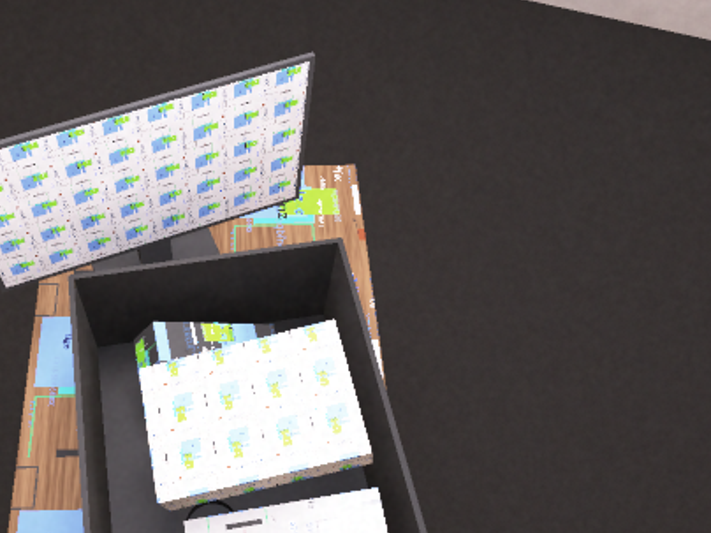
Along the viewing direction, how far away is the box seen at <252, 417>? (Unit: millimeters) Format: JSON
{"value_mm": 963}

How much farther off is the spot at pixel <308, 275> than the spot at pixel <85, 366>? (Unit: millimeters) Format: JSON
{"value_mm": 159}

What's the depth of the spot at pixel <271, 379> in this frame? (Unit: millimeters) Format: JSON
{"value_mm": 985}

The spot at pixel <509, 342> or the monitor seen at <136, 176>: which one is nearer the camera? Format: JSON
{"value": "monitor seen at <136, 176>"}

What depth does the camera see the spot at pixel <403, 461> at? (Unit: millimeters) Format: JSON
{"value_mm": 970}

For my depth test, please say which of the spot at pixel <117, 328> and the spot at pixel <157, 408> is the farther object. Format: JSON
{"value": "spot at pixel <117, 328>"}

